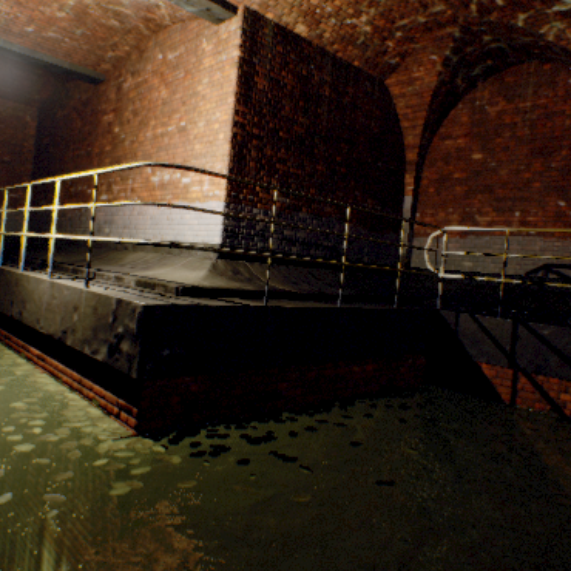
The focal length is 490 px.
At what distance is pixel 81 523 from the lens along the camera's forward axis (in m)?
5.39

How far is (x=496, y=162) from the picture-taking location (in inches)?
375

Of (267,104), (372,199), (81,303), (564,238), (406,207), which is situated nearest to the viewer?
(81,303)

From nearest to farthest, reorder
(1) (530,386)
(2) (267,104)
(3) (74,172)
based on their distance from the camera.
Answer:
(1) (530,386), (2) (267,104), (3) (74,172)

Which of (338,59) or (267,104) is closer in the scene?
(267,104)

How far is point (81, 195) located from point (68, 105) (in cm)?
287

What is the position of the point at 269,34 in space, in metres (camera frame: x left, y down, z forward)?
(0.25, -4.14, 7.92)

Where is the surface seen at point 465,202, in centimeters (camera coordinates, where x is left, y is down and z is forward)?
(-372, -174, 999)

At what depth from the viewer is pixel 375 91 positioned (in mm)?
9870

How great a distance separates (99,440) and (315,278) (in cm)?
444

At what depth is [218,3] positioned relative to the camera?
7.34 meters

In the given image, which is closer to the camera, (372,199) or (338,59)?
(338,59)

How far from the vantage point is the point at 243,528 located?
5567 mm

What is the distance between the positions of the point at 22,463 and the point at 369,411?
478 cm

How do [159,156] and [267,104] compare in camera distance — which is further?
[159,156]

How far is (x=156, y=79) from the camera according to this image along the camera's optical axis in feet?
31.1

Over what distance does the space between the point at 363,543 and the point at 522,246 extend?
19.3 ft

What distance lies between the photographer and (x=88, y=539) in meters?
5.23

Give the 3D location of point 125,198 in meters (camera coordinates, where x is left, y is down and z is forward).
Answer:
(3.26, -1.84, 10.19)

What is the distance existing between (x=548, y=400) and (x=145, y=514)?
5.25m

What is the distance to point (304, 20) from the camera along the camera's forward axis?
7.98 m

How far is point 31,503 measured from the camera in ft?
21.5

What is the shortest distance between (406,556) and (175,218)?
6716 millimetres
